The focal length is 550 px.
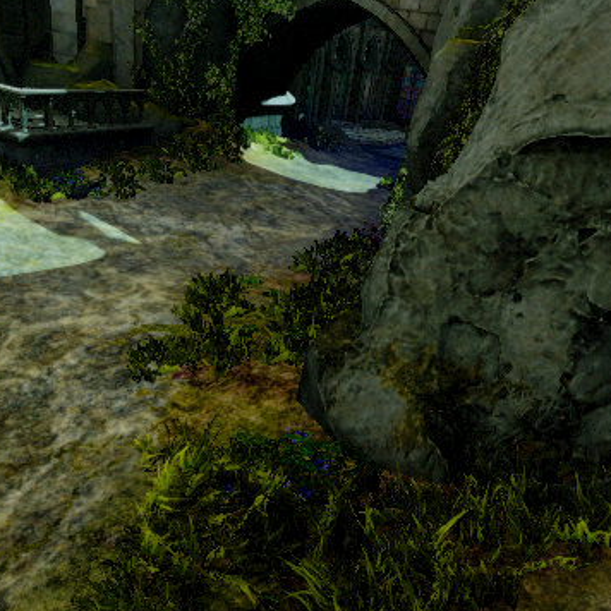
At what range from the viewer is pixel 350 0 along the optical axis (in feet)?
49.9

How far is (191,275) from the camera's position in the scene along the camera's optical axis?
8881mm

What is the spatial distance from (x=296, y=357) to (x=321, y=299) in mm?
1987

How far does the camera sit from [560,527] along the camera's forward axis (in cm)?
359

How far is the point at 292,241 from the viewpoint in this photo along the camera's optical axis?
12.2 meters

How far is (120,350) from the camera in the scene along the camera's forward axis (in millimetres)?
7166

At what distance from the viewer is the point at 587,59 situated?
458 centimetres

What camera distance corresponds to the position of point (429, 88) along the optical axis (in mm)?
10889

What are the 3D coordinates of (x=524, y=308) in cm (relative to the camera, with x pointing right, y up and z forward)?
(192, -1, 496)

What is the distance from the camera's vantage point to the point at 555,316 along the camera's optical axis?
4.79 meters

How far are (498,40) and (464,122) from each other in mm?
1445

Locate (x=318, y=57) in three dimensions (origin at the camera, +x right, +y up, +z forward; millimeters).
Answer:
(580, 12265, 26625)

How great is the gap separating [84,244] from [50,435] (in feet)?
17.1

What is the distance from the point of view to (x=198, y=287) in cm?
890

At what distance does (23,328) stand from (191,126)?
10899 millimetres

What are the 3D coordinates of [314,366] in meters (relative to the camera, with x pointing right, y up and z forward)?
(0.08, -0.59, 5.50)

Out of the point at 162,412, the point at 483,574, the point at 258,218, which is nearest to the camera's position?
the point at 483,574

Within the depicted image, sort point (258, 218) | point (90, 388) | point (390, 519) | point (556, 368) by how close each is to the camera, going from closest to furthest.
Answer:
point (390, 519) < point (556, 368) < point (90, 388) < point (258, 218)

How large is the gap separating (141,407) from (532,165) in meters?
4.71

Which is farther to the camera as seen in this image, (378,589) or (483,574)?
(483,574)

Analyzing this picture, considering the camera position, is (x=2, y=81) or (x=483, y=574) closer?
(x=483, y=574)

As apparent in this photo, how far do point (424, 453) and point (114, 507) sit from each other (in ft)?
9.15
